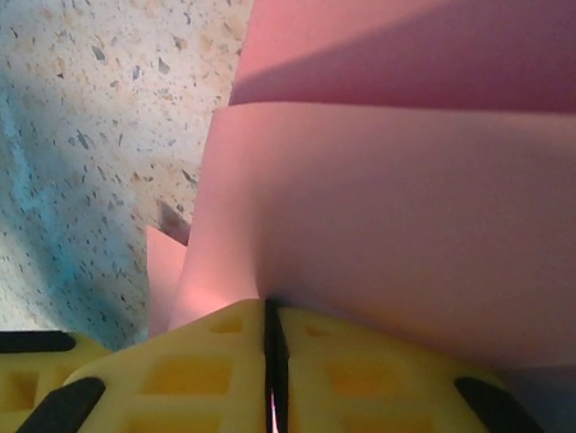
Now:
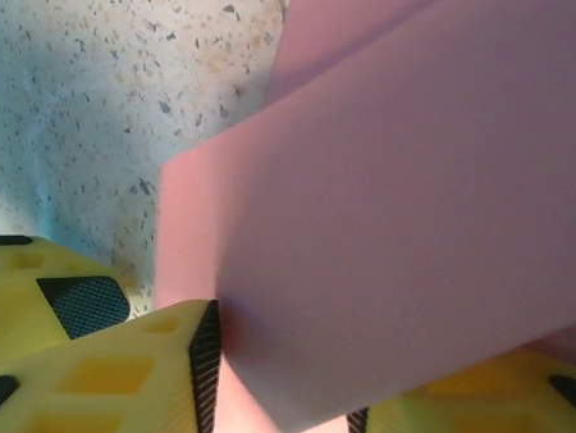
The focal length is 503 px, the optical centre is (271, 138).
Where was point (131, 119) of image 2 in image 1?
[63, 63]
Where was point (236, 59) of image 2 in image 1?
[175, 5]
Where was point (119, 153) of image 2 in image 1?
[54, 99]
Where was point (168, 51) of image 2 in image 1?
out of view
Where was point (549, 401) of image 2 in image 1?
on the gripper
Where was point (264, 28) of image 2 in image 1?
out of view
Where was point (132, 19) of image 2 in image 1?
out of view
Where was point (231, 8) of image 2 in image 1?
out of view
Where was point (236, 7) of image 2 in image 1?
out of view
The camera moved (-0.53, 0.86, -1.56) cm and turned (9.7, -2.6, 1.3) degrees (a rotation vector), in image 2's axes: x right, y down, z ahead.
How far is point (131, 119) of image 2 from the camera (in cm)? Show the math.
Same point in image 1: (63, 63)
Lens distortion: small
Corrected for the turn = (63, 63) rotated by (-9.7, 2.6, -1.3) degrees = (91, 154)
Shift in x = 91 - 131 = -40 px
Pixels from centre = 91 - 271 = -180 px
Depth = (focal length * move right - pixels from centre * move ahead) / shift = (503 * (-0.53) - (-180) * (-1.56)) / (-40) = (-266.59 - 280.8) / (-40) = -547.39 / (-40) = 13.7 cm
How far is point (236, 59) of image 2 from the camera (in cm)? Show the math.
Same point in image 1: (175, 5)
Lens distortion: small
Corrected for the turn = (175, 5) rotated by (-9.7, 2.6, -1.3) degrees = (199, 96)
Shift in x = 199 - 236 = -37 px
Pixels from centre = 199 - 271 = -72 px
Depth = (focal length * move right - pixels from centre * move ahead) / shift = (503 * (-0.53) - (-72) * (-1.56)) / (-37) = (-266.59 - 112.32) / (-37) = -378.91 / (-37) = 10.2 cm
